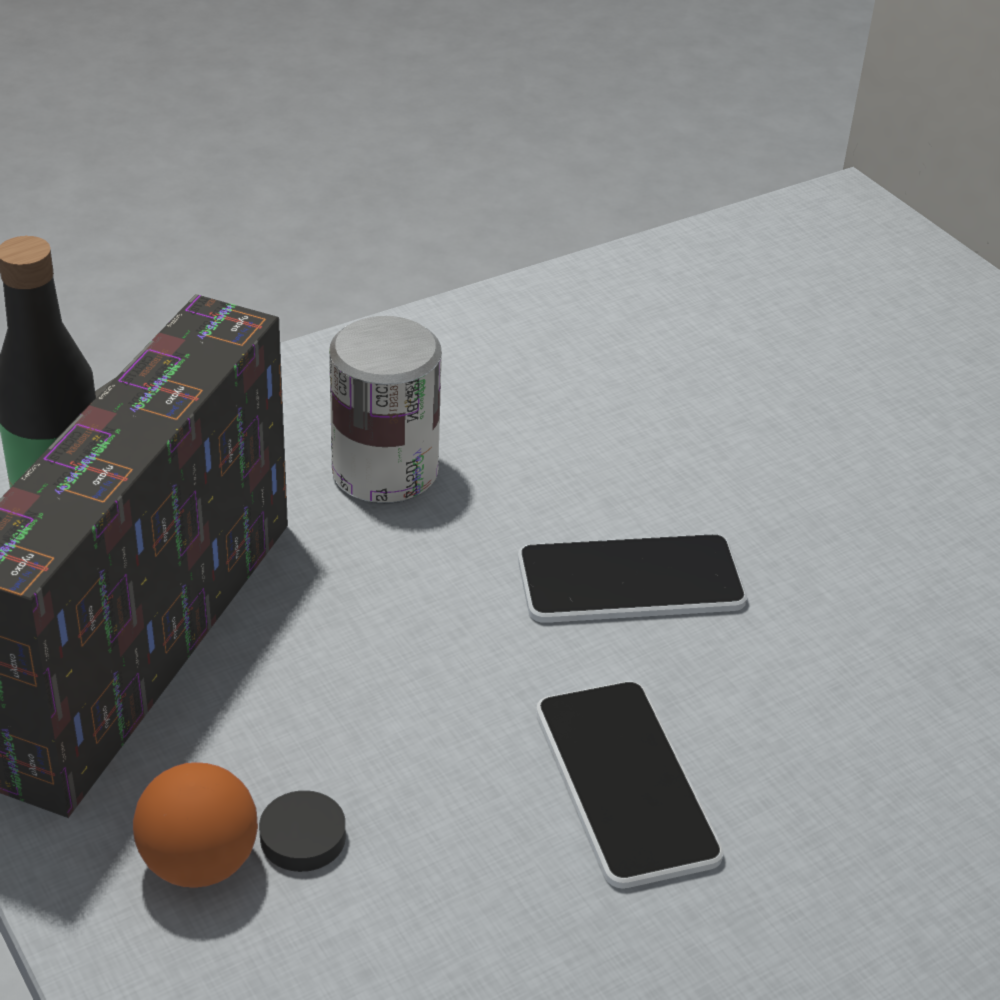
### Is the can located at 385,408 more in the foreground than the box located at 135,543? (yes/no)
no

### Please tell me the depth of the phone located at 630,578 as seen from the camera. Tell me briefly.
Roughly 118.3 cm.

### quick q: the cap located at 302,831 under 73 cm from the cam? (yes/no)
no

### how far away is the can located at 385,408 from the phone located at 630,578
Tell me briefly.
Straight line: 19.4 cm.

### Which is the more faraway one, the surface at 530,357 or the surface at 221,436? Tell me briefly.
The surface at 530,357 is farther.

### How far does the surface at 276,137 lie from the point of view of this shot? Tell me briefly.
Somewhere near 309.5 cm.

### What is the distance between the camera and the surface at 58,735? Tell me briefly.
About 98.3 cm from the camera.

